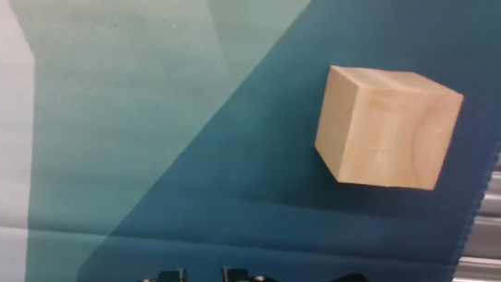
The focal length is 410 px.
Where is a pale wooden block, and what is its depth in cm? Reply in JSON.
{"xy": [389, 110], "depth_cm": 23.1}
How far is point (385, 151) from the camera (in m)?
0.24
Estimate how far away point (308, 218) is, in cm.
32.6
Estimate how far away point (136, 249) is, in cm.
33.8
